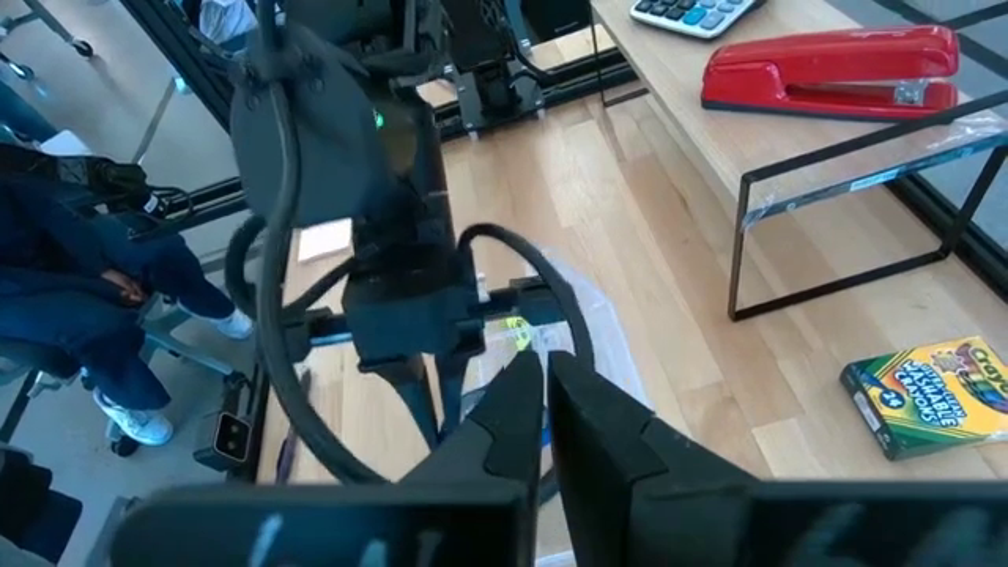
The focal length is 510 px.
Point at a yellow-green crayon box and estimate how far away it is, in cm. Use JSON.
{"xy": [930, 391], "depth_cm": 38.3}
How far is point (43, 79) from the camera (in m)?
3.25
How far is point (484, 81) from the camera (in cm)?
73.5
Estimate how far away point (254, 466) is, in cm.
53.1
